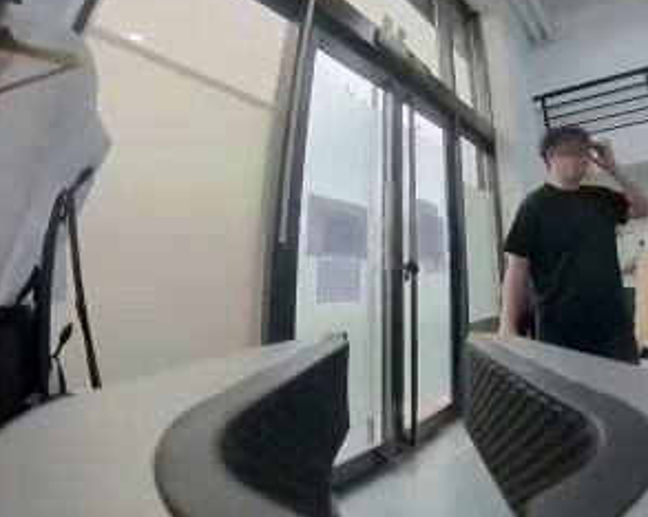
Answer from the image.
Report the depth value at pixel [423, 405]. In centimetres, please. 219.6 cm
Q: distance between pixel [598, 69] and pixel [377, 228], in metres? 4.207 m
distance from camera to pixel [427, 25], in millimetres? 2534 mm
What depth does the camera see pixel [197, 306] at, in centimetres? 128.3 cm
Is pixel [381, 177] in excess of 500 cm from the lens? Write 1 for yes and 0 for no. 0
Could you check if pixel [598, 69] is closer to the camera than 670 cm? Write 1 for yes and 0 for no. 1
